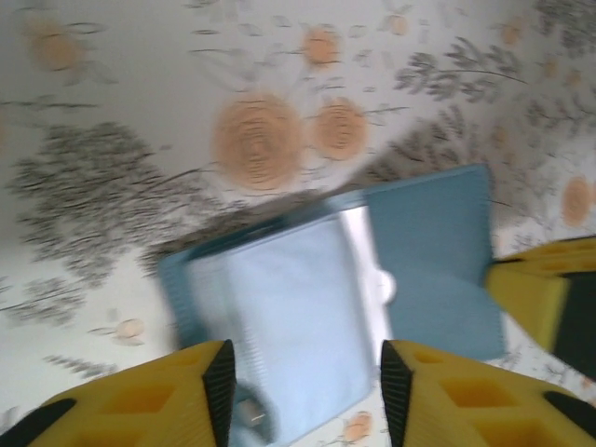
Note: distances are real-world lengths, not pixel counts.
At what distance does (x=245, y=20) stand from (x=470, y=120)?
0.469 feet

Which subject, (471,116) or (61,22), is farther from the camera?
(471,116)

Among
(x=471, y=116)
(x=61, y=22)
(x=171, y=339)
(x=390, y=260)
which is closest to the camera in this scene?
(x=61, y=22)

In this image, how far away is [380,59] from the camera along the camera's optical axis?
18.1cm

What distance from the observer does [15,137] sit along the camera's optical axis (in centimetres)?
11.9

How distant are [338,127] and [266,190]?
0.157ft

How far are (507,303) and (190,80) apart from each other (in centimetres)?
17.0

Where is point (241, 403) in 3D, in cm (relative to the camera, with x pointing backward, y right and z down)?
(-15.0, -2.5, 7.5)

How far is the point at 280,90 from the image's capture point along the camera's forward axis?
6.27 inches

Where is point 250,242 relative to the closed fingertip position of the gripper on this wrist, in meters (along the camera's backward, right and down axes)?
(-0.050, -0.022, -0.027)

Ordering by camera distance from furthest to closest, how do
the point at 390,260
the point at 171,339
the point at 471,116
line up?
the point at 471,116
the point at 390,260
the point at 171,339

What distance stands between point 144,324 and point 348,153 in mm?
119

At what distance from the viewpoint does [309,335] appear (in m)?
0.157

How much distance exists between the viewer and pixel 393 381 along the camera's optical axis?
0.082m

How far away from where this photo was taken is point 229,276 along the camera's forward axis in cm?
14.0

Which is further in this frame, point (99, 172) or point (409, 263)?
point (409, 263)

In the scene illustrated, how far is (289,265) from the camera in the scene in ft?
0.491

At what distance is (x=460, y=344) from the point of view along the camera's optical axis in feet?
0.617

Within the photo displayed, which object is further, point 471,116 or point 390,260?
point 471,116

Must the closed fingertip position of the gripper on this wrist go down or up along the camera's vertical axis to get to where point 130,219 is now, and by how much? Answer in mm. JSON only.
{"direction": "up", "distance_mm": 36}

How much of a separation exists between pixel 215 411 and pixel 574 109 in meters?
0.313

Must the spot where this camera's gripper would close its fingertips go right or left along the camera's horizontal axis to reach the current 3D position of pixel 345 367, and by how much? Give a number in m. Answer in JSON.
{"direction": "right", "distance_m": 0.019}

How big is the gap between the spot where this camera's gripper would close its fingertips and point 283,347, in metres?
0.061

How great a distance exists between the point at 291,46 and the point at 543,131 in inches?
7.67

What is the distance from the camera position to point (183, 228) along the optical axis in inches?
5.78

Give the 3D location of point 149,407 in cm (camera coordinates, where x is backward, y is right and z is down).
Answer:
(-7.2, -3.1, 3.7)

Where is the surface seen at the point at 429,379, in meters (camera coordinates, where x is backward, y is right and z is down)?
(-0.068, 0.024, 0.029)
